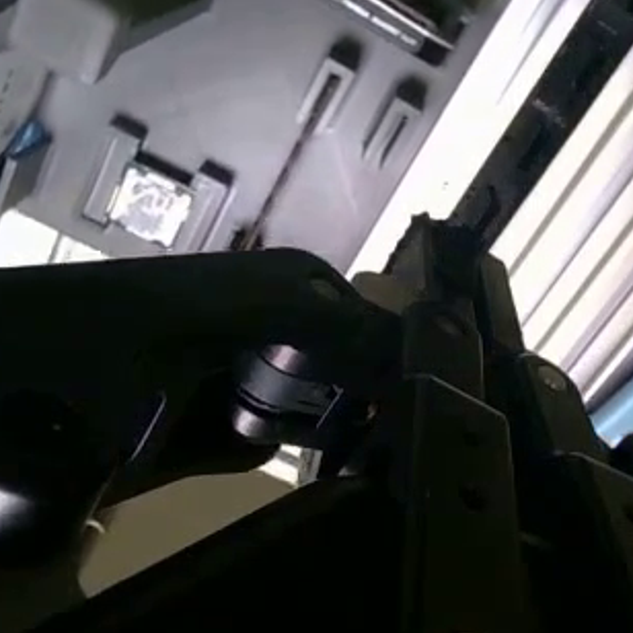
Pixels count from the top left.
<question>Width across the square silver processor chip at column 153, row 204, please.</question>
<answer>37 mm.</answer>
